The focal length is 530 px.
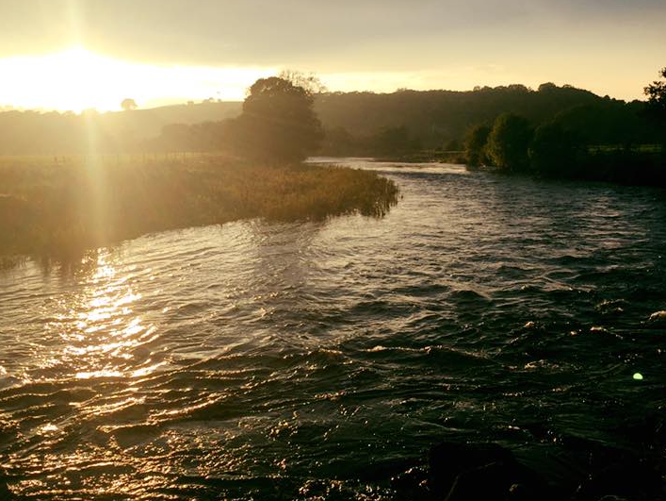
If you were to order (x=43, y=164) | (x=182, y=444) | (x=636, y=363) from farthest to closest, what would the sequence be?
1. (x=43, y=164)
2. (x=636, y=363)
3. (x=182, y=444)

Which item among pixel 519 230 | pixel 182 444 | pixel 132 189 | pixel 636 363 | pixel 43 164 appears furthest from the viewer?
pixel 43 164

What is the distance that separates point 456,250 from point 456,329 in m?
11.9

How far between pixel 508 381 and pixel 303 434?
4671 mm

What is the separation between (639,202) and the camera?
1841 inches

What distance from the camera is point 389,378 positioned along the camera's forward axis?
1221 cm

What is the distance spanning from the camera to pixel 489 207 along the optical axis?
1759 inches

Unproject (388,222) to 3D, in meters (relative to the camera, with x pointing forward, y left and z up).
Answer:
(36.89, -3.88, 1.98)

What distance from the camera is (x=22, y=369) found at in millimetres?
13468

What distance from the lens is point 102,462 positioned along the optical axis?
9.31 meters

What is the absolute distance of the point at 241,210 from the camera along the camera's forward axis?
40772 millimetres

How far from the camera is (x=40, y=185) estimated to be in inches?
1545

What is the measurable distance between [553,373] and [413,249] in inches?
608

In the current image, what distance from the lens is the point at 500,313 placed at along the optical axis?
16.4m

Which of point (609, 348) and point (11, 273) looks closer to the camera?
point (609, 348)

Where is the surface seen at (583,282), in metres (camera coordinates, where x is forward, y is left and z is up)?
(19.86, -9.50, -1.21)

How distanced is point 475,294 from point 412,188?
151 ft

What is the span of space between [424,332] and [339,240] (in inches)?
610

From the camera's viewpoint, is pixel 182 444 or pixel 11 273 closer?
pixel 182 444

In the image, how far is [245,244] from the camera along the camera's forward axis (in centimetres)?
2927

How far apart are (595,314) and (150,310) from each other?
14.1 meters

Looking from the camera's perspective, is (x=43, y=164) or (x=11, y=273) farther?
(x=43, y=164)

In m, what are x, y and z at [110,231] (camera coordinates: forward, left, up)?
(32.02, 13.00, 1.14)
